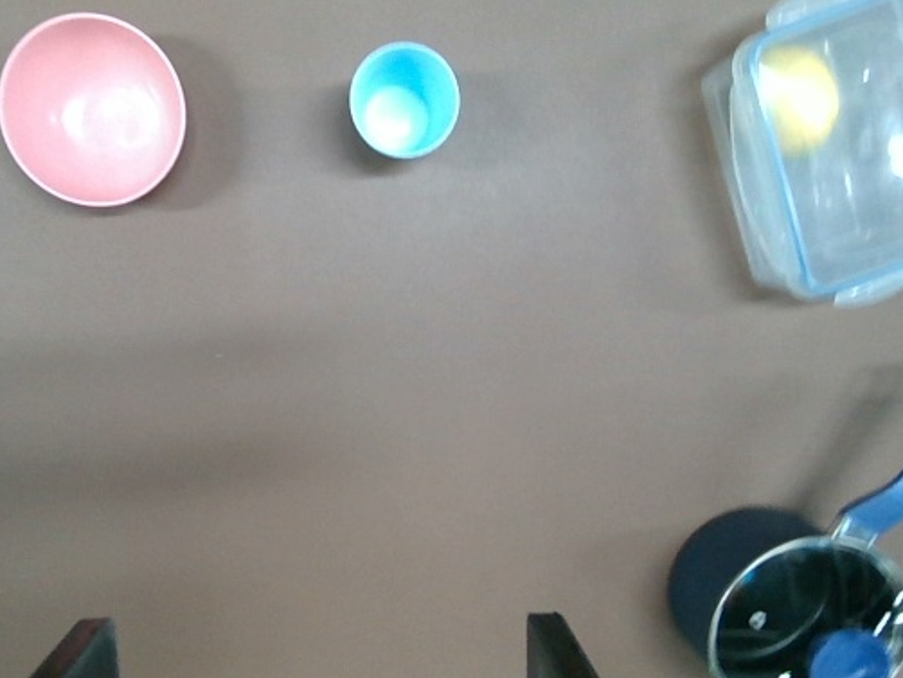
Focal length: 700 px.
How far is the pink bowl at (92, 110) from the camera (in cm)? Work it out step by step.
Actual size ≈ 13.6 cm
Edge pixels: (92, 13), (92, 205)
Apparent size = 205 − 13 = 192 px
Distance from the camera = focal length × actual size ÷ apparent size = 700 × 13.6 ÷ 192 = 49.6 cm
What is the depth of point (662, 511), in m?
0.632
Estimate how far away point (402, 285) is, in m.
0.584
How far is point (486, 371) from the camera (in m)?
0.601
